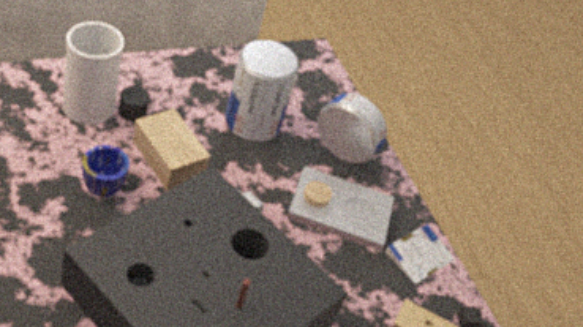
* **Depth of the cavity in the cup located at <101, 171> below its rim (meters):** 0.035 meters
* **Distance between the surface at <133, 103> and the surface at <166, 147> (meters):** 0.087 meters
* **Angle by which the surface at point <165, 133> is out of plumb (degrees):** 90°
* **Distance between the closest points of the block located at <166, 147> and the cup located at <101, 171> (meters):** 0.036 meters
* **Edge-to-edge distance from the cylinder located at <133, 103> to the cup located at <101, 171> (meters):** 0.081 meters
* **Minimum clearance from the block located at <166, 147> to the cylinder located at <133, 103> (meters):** 0.027 meters
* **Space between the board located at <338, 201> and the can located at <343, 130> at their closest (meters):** 0.033 meters
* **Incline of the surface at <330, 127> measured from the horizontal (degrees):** 90°
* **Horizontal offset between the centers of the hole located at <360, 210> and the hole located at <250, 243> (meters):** 0.179 meters
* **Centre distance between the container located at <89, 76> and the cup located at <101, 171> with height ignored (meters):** 0.128 meters
